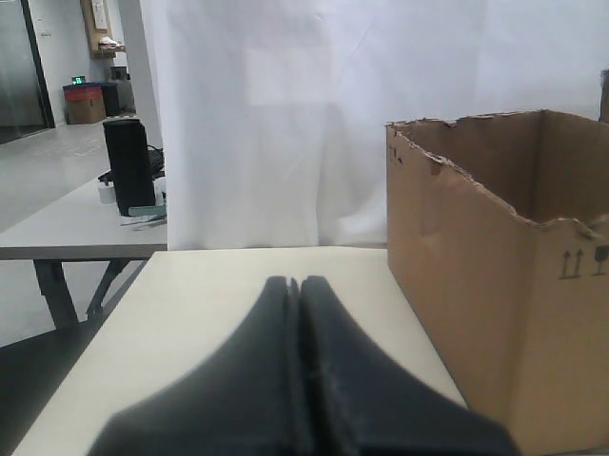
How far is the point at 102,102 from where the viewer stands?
560.3 centimetres

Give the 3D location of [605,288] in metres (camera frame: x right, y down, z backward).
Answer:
(0.188, 0.051, -0.293)

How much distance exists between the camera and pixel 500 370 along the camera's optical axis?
0.333 m

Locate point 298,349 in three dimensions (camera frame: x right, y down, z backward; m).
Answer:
(-0.001, 0.032, -0.104)

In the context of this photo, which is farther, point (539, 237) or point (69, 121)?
point (69, 121)

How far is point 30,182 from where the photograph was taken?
3.538 metres

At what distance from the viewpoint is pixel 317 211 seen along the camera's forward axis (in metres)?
0.728

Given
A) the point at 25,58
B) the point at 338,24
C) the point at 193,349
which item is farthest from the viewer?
the point at 25,58

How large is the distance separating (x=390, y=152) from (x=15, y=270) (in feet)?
7.840

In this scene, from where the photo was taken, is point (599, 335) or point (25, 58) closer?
point (599, 335)

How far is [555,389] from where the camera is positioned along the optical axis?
12.59 inches

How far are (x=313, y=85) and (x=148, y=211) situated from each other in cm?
46.3

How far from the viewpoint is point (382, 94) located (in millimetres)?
676

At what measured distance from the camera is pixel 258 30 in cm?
63.8

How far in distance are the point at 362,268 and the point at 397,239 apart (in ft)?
0.288

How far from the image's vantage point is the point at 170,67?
2.166 feet

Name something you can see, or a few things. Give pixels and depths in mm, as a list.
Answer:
- cardboard box (504, 284): 313 mm
- grey side table (87, 222): 958 mm

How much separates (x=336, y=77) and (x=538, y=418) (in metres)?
0.477
